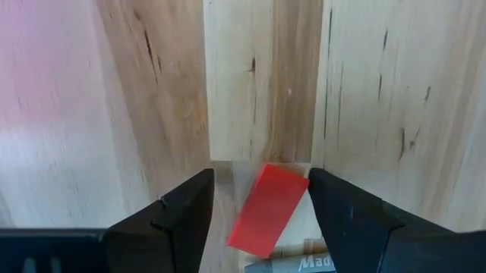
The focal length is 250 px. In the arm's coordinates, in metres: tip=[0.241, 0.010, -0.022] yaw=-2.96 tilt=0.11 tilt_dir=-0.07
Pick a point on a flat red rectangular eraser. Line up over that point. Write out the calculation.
Flat red rectangular eraser: pixel (267, 208)
Going straight down, the gripper lands at: (267, 181)
Error right in the picture ≈ 0.000 m
Error up in the picture ≈ -0.007 m
Picture right, in the arm's axes = (cos(yaw), sin(yaw)) = (cos(-2.96), sin(-2.96)) = (-0.984, -0.181)
Picture up, in the arm's axes = (-sin(yaw), cos(yaw)) = (0.181, -0.984)
Move = error right × picture right + error up × picture up = 0.000 × (-0.984, -0.181) + (-0.007) × (0.181, -0.984) = (-0.001, 0.007) m
Goal = tip + move = (0.241, 0.010) + (-0.001, 0.007) = (0.240, 0.017) m
Length of the move = √((-0.001)² + 0.007²) = 0.007 m
Already lined up (within 0.02 m)? 0.007 < 0.02, so yes
